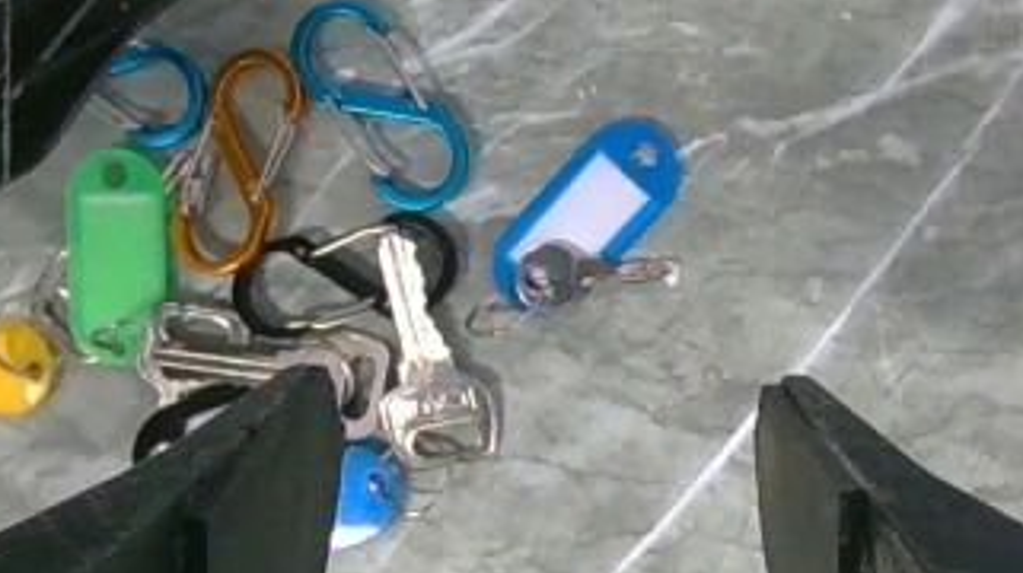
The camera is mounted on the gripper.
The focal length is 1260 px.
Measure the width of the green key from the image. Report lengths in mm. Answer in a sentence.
A grasp on the green key requires a jaw opening of about 22 millimeters.
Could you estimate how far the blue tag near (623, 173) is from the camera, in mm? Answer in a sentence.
The image puts the blue tag near (623, 173) at a depth of 269 millimeters.
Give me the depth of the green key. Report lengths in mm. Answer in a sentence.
The depth of the green key is 281 millimeters.
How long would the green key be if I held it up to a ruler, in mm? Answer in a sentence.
Lengthwise, the green key comes in at around 47 millimeters.
